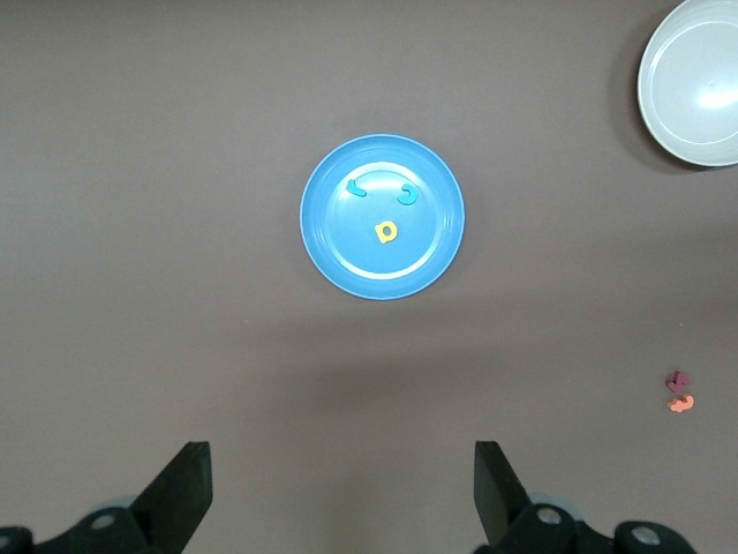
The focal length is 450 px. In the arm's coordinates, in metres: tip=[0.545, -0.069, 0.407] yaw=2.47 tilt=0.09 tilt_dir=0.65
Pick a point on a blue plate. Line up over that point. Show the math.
Blue plate: pixel (383, 202)
Going straight down, the gripper lands at: (371, 275)
Error right in the image ~ 0.015 m
Error up in the image ~ 0.090 m
Image right, in the arm's axes = (cos(yaw), sin(yaw)) = (cos(2.47), sin(2.47)) = (-0.783, 0.622)
Image up, in the arm's axes = (-sin(yaw), cos(yaw)) = (-0.622, -0.783)
Move = error right * image right + error up * image up = 0.015 * (-0.783, 0.622) + 0.090 * (-0.622, -0.783) = (-0.068, -0.061) m
Target = tip + move = (0.545, -0.069) + (-0.068, -0.061) = (0.477, -0.130) m
Distance to move = sqrt((-0.068)**2 + (-0.061)**2) = 0.091 m
Lined up before the move (within 0.02 m)? 0.091 >= 0.02, so no
